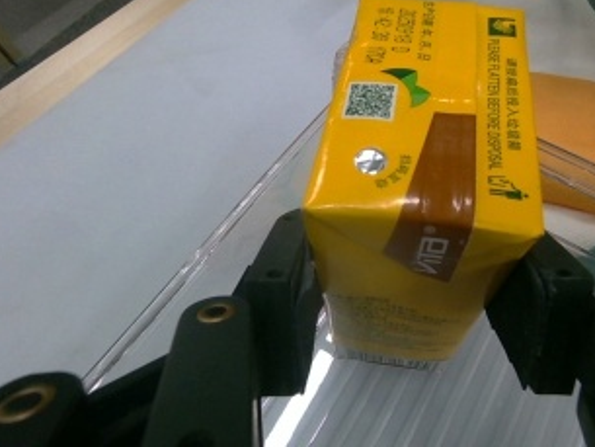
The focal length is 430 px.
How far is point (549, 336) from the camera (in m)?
0.07
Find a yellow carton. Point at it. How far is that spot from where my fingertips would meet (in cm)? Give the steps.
Where the fingertips would meet: at (397, 241), depth: about 11.4 cm
Yellow carton: at (422, 203), depth: about 7.2 cm
Forward = object depth - fingertip depth = 7.2 - 11.4 = -4.2 cm
Right of the fingertips: about 0.1 cm
Down from the fingertips: about -0.9 cm
Straight-line distance = sqrt(forward^2 + right^2 + down^2) = sqrt((-4.2)^2 + 0.1^2 + (-0.9)^2) = 4.3 cm
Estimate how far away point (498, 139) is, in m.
0.08
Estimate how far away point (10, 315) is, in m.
0.18
